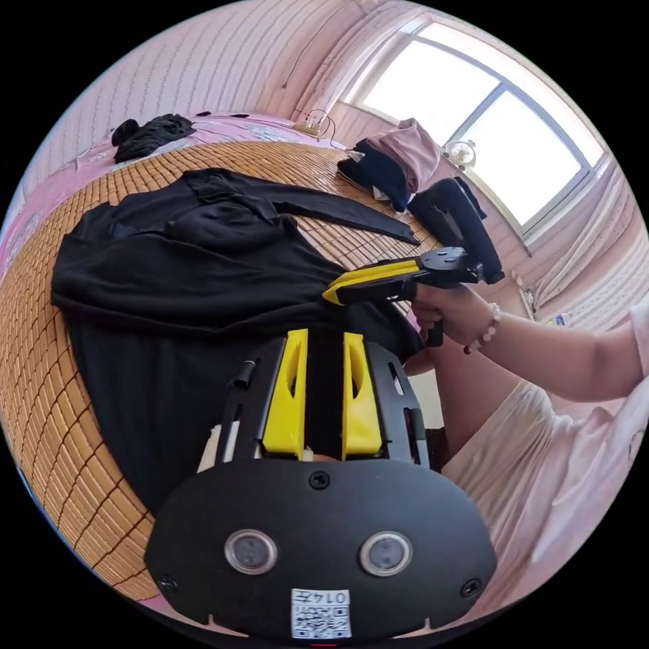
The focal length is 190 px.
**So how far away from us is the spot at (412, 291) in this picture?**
The depth is 6.8 inches.

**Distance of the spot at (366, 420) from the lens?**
Approximately 2.7 inches.

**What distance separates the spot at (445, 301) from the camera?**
Estimated at 6.7 inches.

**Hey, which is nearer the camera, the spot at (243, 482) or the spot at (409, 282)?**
The spot at (243, 482), I think.

